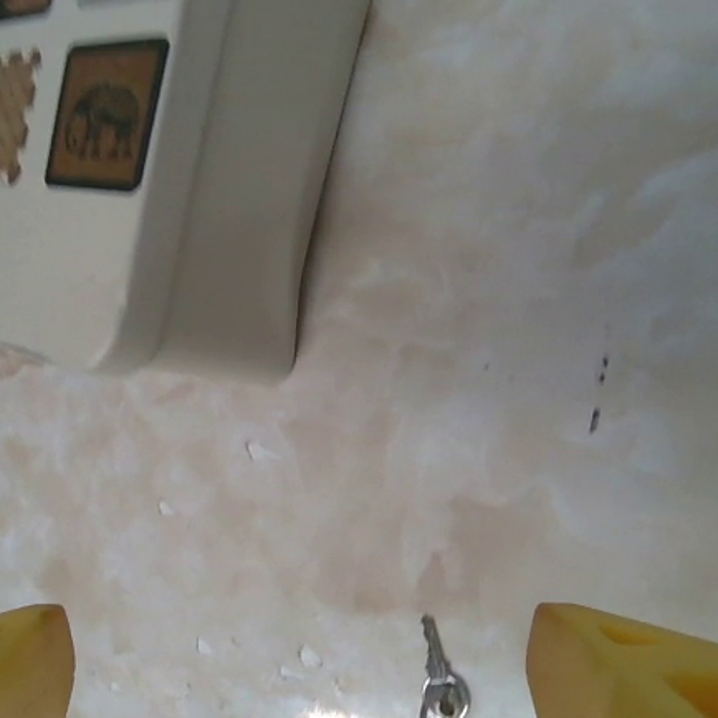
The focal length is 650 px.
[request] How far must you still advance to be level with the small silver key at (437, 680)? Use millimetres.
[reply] 68 millimetres
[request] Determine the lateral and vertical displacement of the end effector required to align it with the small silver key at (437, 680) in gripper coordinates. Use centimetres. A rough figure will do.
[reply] right 4 centimetres / down 9 centimetres
